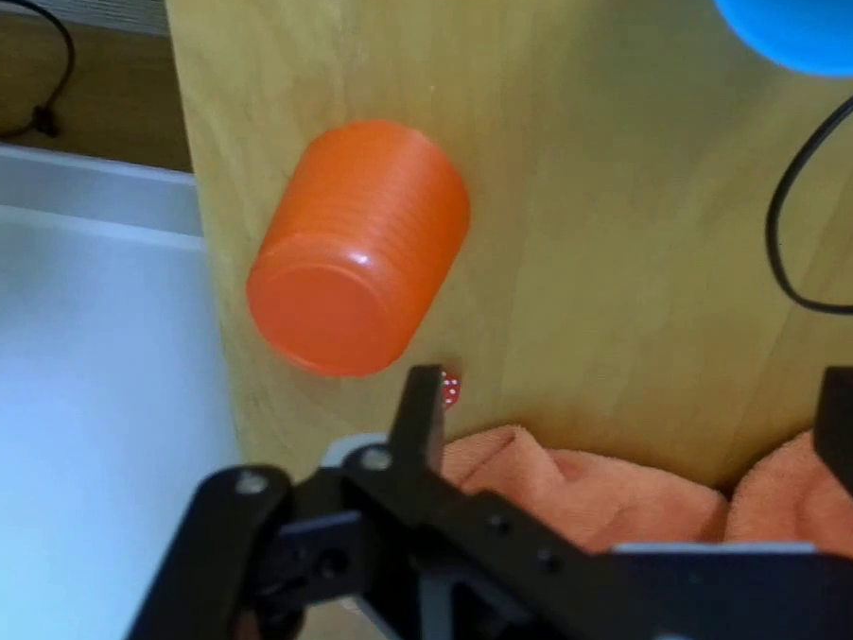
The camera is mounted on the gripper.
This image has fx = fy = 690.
The orange cup at pixel (367, 229): how wide?
a. 29 mm
b. 14 mm
c. 7 mm
d. 62 mm
d
Which one is closer up, the orange towel at pixel (607, 501) or the blue cup at pixel (834, 28)?
a. the orange towel
b. the blue cup
b
depth of the orange cup at pixel (367, 229)
a. 111 mm
b. 226 mm
b
How distant is the blue cup at pixel (834, 28) from the orange cup at pixel (367, 229)?
a. 84 mm
b. 254 mm
c. 441 mm
d. 146 mm
d
